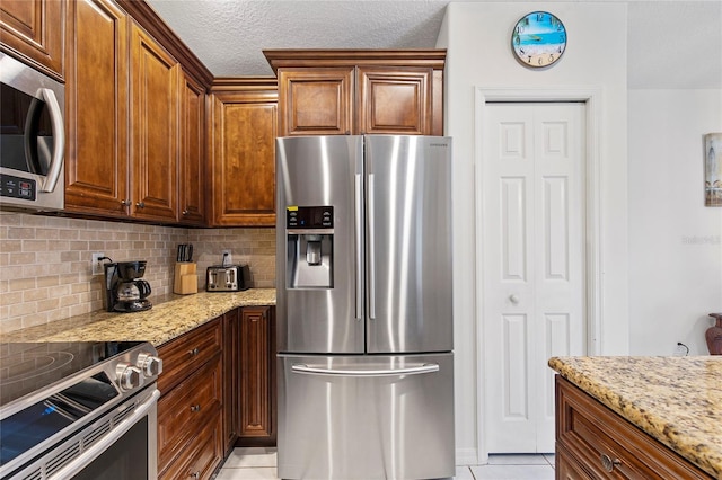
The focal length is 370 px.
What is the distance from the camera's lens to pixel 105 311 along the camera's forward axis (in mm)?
1893

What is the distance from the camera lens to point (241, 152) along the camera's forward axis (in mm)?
2678

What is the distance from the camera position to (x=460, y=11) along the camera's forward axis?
7.27 ft

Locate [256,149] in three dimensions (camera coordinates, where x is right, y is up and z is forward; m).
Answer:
(-0.76, 0.66, 2.68)

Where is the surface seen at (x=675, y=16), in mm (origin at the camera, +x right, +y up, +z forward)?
(2033, 1449, 2377)

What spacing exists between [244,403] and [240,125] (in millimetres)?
1904

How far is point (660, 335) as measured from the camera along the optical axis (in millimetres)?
3420

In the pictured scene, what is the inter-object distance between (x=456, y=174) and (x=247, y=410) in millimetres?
1953

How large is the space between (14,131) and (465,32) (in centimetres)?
222

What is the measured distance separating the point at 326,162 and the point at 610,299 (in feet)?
6.21

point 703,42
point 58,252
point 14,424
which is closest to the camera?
point 14,424

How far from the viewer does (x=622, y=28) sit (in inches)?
88.4

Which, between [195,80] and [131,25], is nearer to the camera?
[131,25]

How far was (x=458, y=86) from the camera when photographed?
7.30 ft

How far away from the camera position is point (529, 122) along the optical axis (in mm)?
2289

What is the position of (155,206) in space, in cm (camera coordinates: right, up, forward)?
(-110, 18, 197)

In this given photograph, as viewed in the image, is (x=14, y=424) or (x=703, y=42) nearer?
(x=14, y=424)

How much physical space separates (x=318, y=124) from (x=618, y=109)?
1.83 metres

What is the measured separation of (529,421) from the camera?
2.28 m

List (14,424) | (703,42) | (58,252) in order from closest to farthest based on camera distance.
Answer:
(14,424) < (58,252) < (703,42)

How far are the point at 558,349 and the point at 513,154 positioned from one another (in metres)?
1.24

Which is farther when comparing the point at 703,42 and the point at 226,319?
the point at 703,42

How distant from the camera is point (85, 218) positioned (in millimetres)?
1786
